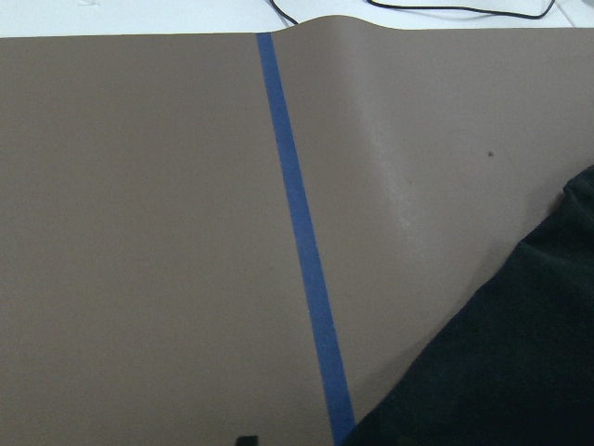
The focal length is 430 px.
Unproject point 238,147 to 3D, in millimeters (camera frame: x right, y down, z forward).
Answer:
(-32, -43, 240)

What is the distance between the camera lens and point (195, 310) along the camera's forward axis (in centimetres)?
19.1

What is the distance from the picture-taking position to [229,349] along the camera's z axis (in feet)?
0.604

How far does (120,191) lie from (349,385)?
0.144 metres

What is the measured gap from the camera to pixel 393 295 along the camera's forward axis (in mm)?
204

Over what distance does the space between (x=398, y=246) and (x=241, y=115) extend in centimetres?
11.7

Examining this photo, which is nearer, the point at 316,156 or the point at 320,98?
the point at 316,156

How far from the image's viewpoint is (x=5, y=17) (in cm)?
42.3

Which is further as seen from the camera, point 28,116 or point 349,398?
point 28,116

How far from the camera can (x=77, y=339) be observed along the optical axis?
0.180 meters

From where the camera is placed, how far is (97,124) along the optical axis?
0.238 meters

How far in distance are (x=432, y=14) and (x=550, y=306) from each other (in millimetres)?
426

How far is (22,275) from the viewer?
19.1cm

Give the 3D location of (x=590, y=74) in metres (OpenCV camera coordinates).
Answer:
(0.209, -0.107, 0.305)

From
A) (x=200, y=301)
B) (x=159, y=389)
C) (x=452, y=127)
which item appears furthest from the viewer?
(x=452, y=127)

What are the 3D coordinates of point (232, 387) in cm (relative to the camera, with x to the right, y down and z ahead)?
(-2.7, 6.6, 17.6)

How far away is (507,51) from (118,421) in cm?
32.9

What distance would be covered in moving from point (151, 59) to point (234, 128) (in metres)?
0.076

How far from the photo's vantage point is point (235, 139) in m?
0.243

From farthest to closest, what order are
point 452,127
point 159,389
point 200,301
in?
point 452,127 → point 200,301 → point 159,389

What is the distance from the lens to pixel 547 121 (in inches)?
10.87

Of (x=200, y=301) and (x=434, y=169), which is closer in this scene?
(x=200, y=301)

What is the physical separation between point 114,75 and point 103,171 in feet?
0.234
